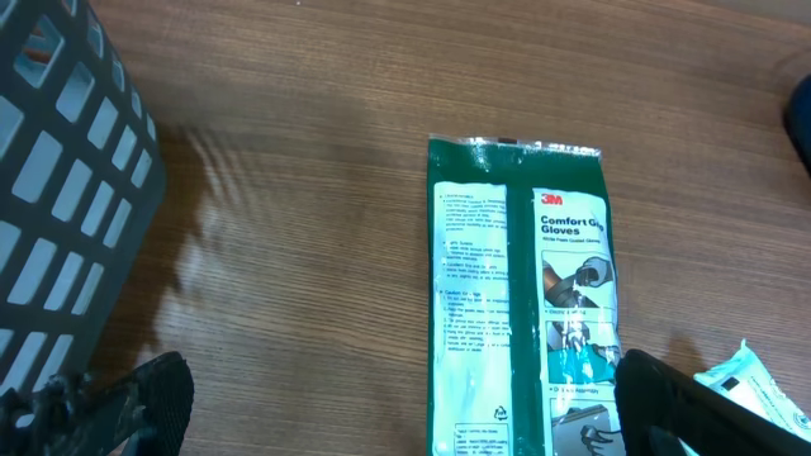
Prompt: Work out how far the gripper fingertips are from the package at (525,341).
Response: 18.5 cm

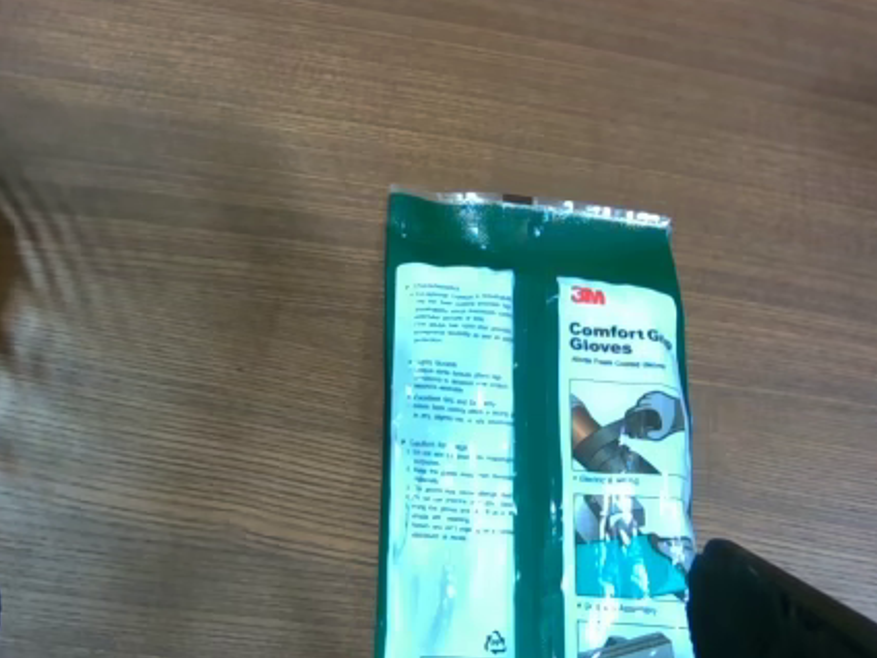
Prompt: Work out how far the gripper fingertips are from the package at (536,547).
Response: 18.4 cm

